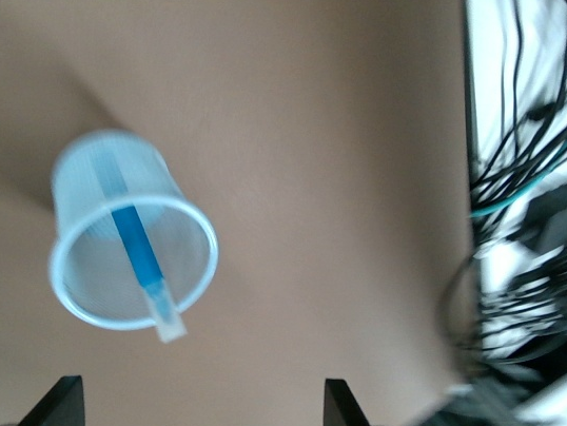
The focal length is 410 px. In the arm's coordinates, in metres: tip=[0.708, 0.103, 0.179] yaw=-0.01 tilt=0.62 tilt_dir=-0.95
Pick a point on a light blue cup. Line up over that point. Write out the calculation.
Light blue cup: at (130, 250)
Spot straight below the gripper: (149, 257)
Gap right in the picture ≈ -0.010 m
Gap up in the picture ≈ 0.005 m
Picture right, in the arm's axes = (cos(yaw), sin(yaw)) = (cos(-0.01), sin(-0.01)) = (1.000, -0.010)
Picture up, in the arm's axes = (-sin(yaw), cos(yaw)) = (0.010, 1.000)
Move = gap right × picture right + gap up × picture up = -0.010 × (1.000, -0.010) + 0.005 × (0.010, 1.000) = (-0.010, 0.005) m
New position = tip + move = (0.708, 0.103) + (-0.010, 0.005) = (0.698, 0.108) m
Distance to move = √((-0.010)² + 0.005²) = 0.011 m
Lined up to begin with (within 0.02 m)? 0.011 < 0.02, so yes
